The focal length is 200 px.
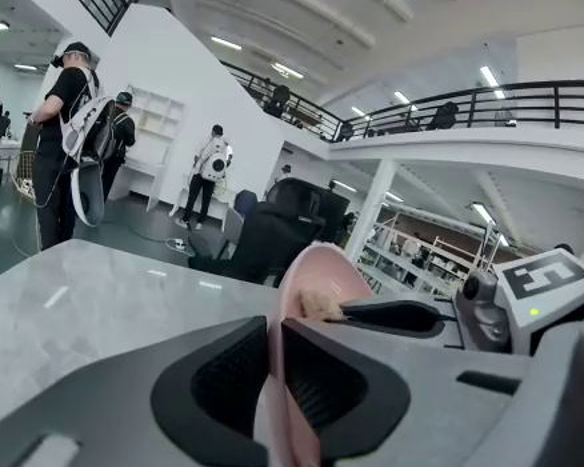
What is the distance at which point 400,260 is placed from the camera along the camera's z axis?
10.677ft

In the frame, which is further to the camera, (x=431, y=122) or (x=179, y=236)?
(x=431, y=122)

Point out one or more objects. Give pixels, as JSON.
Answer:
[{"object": "plate", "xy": [311, 284]}]

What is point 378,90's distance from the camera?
5339mm

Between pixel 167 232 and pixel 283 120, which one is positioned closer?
pixel 167 232

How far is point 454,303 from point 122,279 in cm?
65.3

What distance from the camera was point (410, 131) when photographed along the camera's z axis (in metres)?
3.511

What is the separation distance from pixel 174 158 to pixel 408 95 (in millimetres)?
6777

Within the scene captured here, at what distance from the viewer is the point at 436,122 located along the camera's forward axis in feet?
9.686

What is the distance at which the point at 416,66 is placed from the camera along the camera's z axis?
3.627 meters

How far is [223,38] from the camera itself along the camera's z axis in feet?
15.604

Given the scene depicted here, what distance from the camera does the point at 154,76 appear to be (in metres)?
2.339

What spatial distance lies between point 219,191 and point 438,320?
11.963 ft

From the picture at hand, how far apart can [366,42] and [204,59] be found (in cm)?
467.6

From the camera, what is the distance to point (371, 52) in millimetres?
4513

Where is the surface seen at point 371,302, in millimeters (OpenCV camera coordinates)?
(70, 61, 169)

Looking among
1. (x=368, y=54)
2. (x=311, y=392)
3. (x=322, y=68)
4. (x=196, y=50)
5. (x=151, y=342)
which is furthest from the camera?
(x=322, y=68)

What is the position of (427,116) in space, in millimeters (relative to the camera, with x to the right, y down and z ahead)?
(2631, -2172, 3132)
